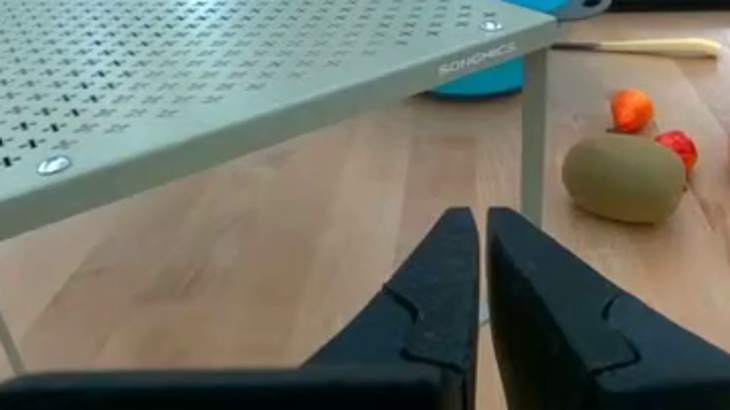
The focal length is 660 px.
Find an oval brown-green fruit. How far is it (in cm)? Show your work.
Position in the image: (621, 170)
Opposite edges: (562, 165), (681, 189)
Apparent span = √((681 − 562)² + (189 − 165)²) = 121 px
Real span ≈ 6.9 cm
Distance from the camera = focal length × real span / apparent span = 660 × 6.9 / 121 = 37.6 cm
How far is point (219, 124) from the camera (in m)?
0.209
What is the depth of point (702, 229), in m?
0.390
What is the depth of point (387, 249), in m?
0.390
